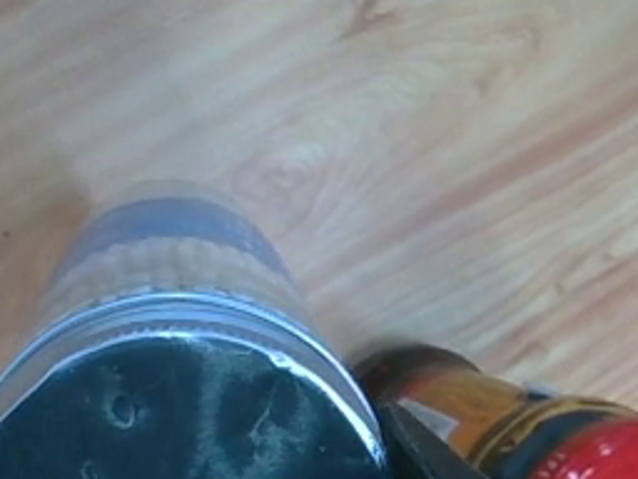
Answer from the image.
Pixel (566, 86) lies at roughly 39.1 centimeters from the camera.
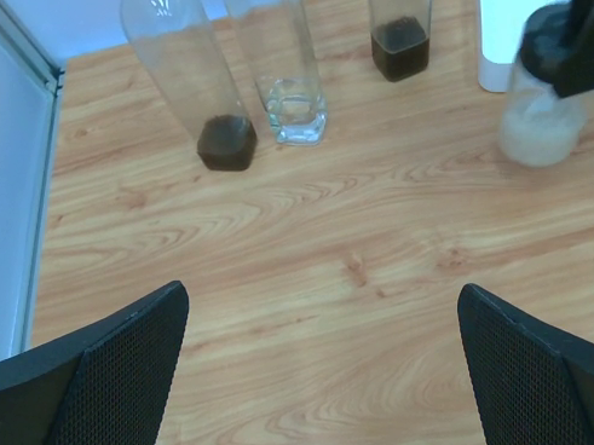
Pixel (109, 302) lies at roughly 47.3 centimeters from the camera.
